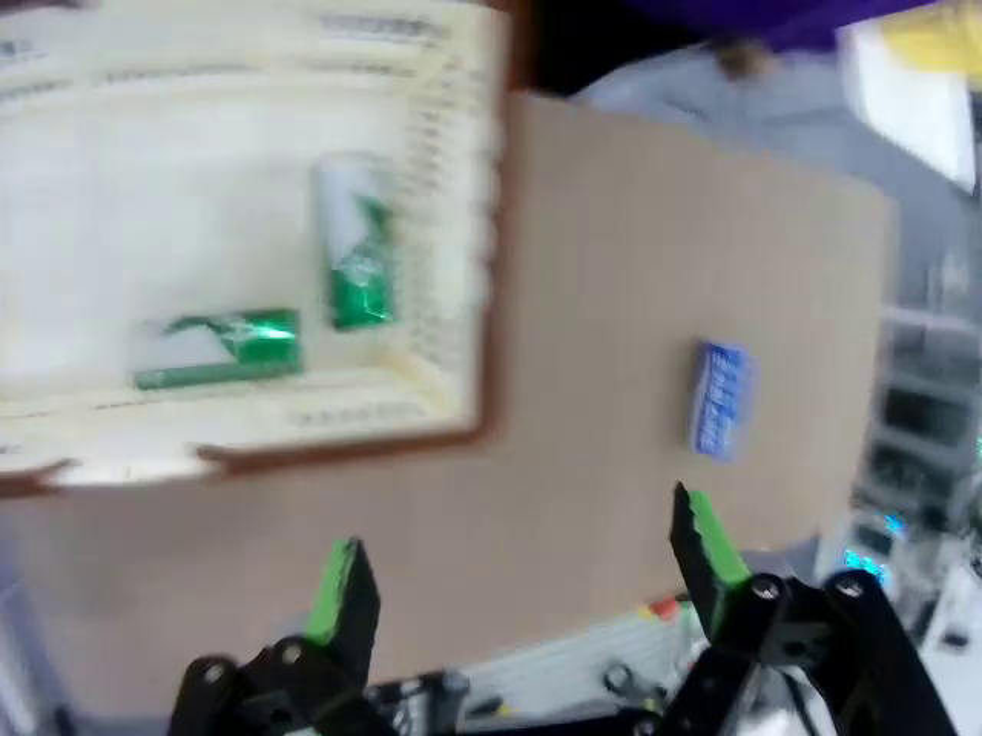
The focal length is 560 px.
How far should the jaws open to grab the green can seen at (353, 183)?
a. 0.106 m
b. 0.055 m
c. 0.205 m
b
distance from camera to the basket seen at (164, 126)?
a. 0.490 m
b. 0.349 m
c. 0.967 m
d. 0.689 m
b
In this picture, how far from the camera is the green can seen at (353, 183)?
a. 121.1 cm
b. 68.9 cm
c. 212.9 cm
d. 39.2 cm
d
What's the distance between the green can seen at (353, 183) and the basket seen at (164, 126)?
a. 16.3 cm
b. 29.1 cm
a
